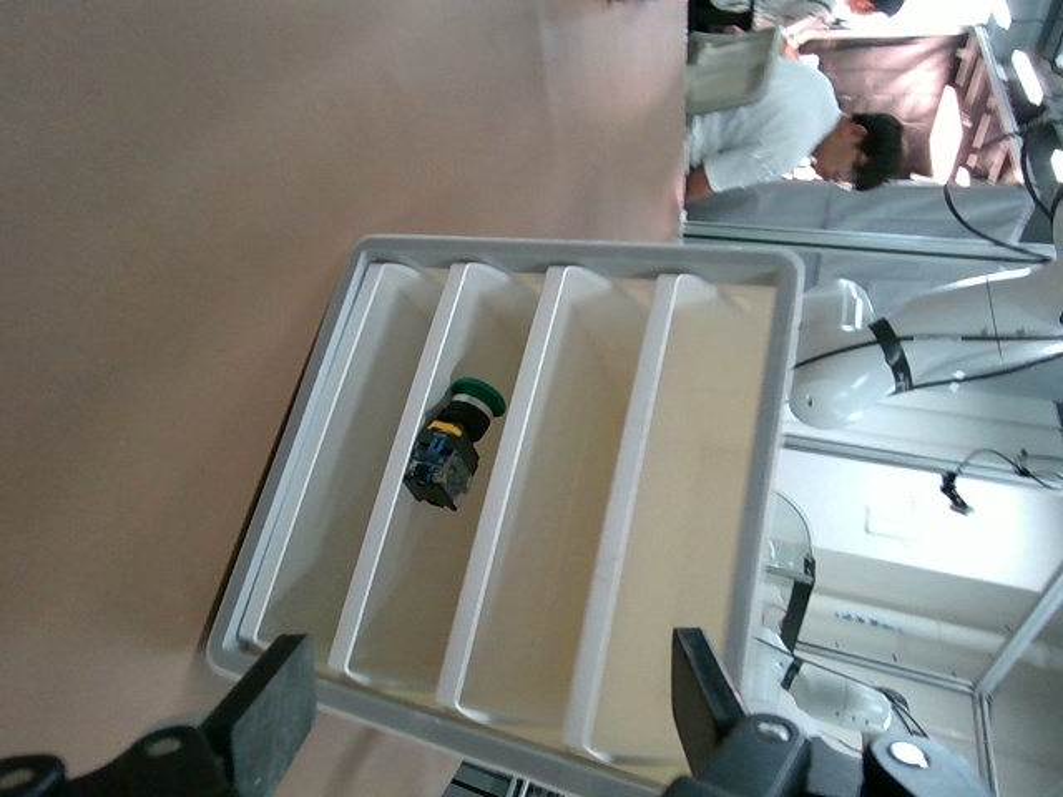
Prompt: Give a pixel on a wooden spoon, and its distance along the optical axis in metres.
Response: The camera can't see the wooden spoon from here.

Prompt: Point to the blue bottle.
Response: I can't find the blue bottle in this picture.

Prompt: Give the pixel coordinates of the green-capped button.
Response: [452, 442]

